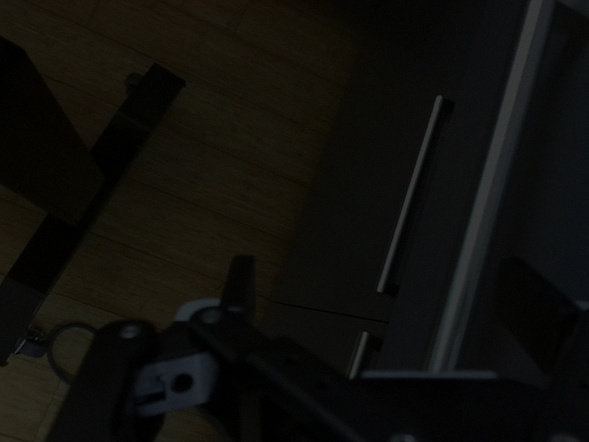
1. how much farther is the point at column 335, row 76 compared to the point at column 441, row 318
About 90.4 cm
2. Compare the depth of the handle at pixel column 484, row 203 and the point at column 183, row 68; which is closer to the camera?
The handle at pixel column 484, row 203
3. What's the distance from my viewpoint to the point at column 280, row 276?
About 89.7 cm
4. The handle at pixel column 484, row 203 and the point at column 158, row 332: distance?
About 15.1 cm
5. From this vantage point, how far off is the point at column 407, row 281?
About 29.1 cm
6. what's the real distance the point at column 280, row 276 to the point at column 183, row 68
About 52.2 cm
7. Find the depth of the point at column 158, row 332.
About 11.2 cm
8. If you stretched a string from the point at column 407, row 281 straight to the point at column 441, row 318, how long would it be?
About 9.9 cm
